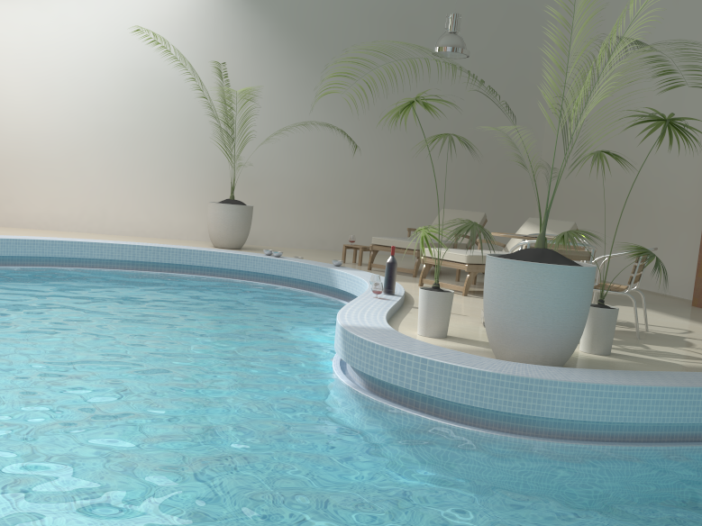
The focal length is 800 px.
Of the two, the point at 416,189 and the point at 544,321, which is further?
the point at 416,189

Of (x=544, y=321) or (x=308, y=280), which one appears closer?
(x=544, y=321)

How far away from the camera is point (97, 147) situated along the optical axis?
12.0 metres

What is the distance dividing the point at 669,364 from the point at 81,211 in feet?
30.2

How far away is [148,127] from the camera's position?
39.8 ft

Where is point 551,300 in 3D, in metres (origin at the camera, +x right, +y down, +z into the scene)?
(1.14, 0.21, 4.54)

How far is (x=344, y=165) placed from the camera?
1297 centimetres

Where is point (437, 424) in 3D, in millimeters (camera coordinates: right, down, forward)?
(468, 875, 4297)

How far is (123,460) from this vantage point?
3.33m

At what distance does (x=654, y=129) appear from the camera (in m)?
5.62

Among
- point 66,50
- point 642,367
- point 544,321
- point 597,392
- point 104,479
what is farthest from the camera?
point 66,50

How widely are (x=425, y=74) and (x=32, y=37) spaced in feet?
19.7

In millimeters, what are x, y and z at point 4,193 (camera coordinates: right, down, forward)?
(-5034, -1014, 11713)

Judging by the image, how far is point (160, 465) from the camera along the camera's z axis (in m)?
3.32

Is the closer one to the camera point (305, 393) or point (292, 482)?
point (292, 482)

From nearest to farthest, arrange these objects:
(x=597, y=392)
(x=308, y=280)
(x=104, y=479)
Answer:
(x=104, y=479) → (x=597, y=392) → (x=308, y=280)

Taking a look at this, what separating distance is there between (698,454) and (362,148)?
9438 millimetres

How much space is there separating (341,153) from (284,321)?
6158 mm

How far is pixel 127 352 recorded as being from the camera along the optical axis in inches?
212

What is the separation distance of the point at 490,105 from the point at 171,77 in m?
5.24

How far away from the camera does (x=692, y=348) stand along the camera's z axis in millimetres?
6142

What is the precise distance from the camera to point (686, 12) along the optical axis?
409 inches

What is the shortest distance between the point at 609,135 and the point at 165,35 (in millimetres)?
6795
